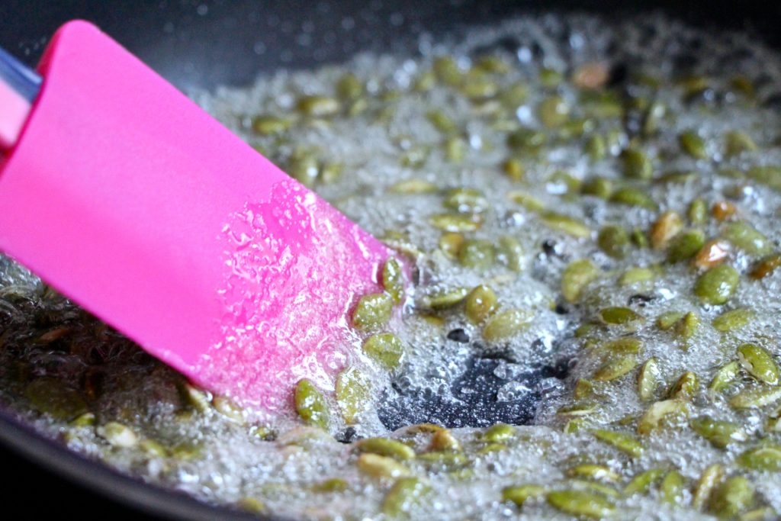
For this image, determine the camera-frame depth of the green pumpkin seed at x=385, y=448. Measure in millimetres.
approx. 254 mm

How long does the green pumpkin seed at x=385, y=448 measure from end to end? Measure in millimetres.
approx. 11 mm

